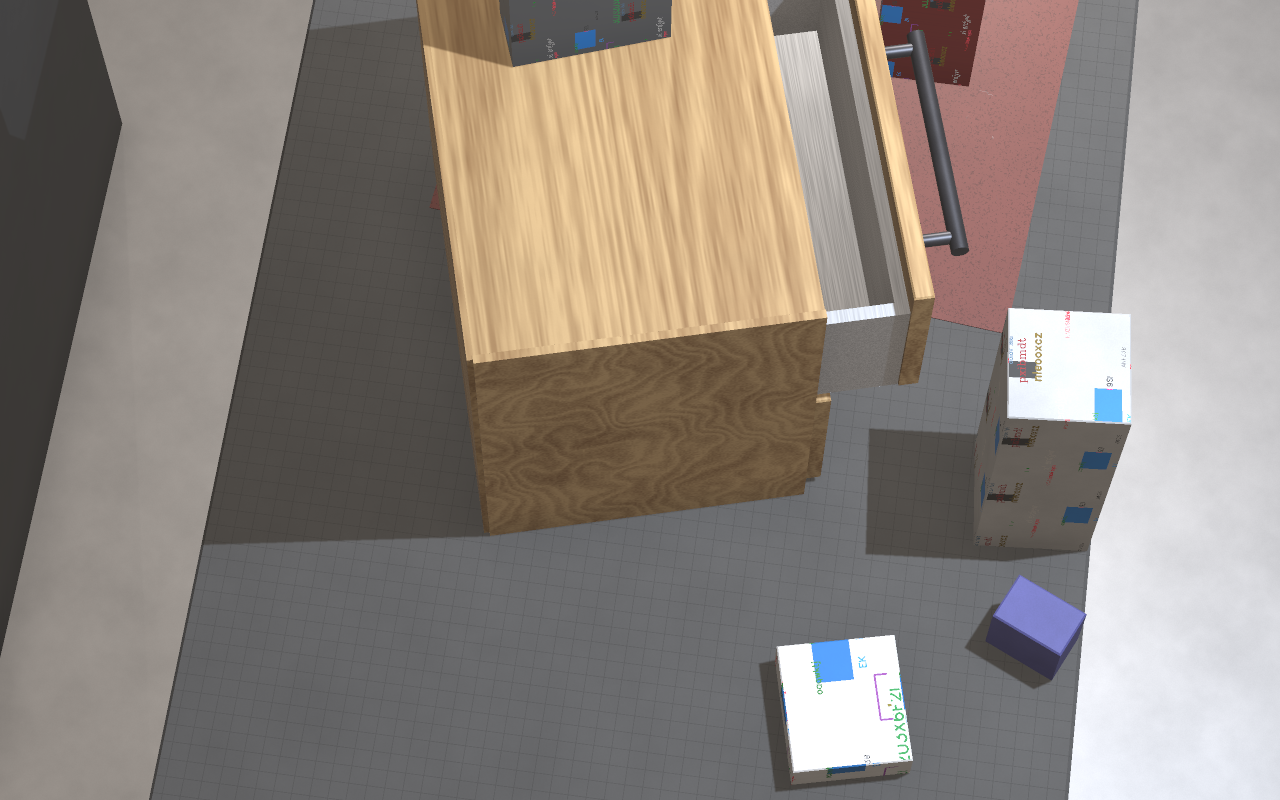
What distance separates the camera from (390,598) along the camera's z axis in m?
2.072

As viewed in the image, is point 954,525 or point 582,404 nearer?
point 582,404

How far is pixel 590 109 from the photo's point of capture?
6.290 feet

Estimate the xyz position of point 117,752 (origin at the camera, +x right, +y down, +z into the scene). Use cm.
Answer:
(-43.3, 29.2, 275.0)

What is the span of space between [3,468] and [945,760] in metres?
0.994

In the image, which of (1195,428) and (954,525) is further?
(1195,428)

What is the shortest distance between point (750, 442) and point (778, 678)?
0.491 feet

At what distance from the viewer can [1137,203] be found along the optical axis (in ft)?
9.723

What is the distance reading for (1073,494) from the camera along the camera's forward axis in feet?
6.574

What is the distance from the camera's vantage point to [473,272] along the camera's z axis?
187.4 cm

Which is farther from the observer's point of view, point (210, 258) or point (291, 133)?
point (210, 258)

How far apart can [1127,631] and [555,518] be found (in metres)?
0.866

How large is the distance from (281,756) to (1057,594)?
19.36 inches

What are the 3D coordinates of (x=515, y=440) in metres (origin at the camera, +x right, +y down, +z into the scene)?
(-0.073, 0.024, 1.957)

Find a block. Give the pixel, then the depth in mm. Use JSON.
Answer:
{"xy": [1035, 627], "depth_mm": 2016}

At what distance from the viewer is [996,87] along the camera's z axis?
2221 millimetres

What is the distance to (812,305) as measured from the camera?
6.125 feet

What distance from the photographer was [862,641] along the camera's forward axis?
2.035m
